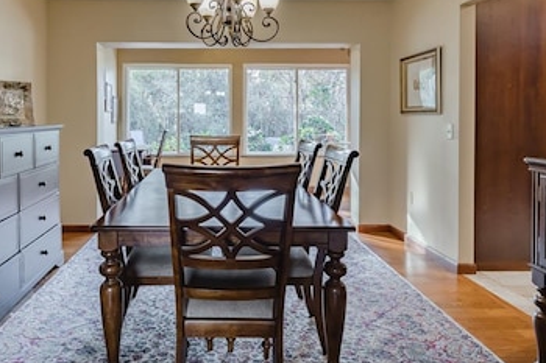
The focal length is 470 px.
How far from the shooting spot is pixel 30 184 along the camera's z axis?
2980mm

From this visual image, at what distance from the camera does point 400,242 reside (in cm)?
484

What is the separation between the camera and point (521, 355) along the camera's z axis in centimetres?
264

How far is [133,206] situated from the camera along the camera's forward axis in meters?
2.20

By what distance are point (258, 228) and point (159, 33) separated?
336 cm

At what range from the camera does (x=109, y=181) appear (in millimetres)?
2503

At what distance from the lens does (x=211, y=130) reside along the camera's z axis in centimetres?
660

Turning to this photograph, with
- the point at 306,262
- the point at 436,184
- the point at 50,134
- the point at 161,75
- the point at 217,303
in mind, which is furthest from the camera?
the point at 161,75

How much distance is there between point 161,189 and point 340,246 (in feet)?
4.07

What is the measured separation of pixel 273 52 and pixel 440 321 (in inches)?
177

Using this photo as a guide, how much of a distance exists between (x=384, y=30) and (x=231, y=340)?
3.87 metres

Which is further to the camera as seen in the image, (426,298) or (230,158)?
(230,158)

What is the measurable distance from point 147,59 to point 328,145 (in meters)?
4.33

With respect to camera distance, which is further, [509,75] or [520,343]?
[509,75]

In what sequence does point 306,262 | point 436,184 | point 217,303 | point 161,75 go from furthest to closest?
point 161,75, point 436,184, point 306,262, point 217,303

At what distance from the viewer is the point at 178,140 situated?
6522 mm

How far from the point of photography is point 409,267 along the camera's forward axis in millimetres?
4034

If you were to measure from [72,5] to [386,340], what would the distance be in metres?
4.05

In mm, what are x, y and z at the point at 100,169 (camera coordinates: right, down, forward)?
(-880, -64, 2315)

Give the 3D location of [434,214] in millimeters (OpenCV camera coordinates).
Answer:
(1331, 250, 4259)

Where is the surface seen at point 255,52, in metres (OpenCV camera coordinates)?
(-0.27, -1.83, 6.48)

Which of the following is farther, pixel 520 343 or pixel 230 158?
pixel 230 158

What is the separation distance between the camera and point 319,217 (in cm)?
204
